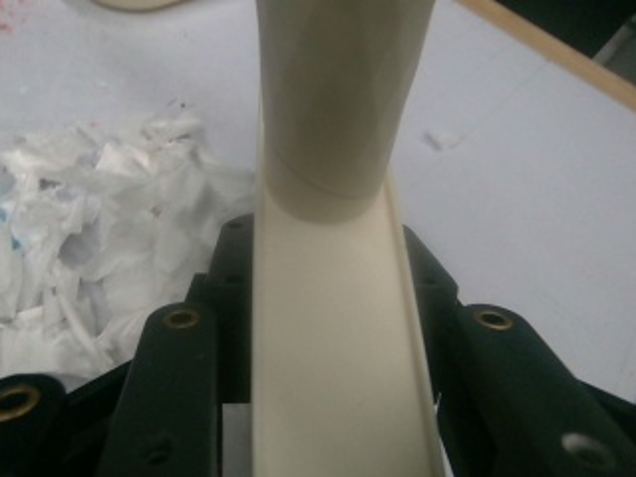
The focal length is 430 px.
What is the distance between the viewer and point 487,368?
0.211 ft

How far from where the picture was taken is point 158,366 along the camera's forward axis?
60mm

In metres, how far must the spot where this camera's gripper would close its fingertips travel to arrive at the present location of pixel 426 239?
0.107

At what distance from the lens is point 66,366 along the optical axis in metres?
0.118

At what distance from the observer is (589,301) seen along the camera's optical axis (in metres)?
0.215

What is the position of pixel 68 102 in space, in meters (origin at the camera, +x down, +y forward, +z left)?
(-0.063, 0.189, 0.116)

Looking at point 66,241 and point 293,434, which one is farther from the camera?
point 66,241

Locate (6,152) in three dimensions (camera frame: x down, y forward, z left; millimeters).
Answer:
(-36, 164, 127)

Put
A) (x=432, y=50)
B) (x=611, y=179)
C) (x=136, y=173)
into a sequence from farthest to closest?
(x=432, y=50), (x=611, y=179), (x=136, y=173)

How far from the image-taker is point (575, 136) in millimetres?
296

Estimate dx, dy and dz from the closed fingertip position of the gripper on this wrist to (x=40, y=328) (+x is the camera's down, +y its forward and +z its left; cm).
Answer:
(1.8, 0.7, 8.0)

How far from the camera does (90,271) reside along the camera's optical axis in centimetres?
14.0

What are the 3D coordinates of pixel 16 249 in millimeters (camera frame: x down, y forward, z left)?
(4, 133, 99)

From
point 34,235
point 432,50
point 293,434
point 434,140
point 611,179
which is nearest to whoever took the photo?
point 293,434

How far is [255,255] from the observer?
0.085m

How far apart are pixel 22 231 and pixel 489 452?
0.504ft

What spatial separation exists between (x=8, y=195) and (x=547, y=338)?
22.7 cm

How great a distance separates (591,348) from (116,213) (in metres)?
0.207

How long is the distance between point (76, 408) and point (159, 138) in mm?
154

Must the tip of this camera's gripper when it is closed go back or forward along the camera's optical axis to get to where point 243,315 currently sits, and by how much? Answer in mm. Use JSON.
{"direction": "back", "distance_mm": 32}

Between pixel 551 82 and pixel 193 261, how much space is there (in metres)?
0.301

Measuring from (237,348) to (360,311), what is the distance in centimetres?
2.3

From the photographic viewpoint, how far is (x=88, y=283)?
0.137 meters

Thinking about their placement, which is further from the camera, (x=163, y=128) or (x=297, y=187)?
(x=163, y=128)

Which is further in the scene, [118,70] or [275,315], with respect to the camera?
[118,70]

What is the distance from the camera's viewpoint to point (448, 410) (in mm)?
75

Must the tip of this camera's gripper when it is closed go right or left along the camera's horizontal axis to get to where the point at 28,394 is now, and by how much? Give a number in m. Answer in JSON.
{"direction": "left", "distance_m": 0.039}
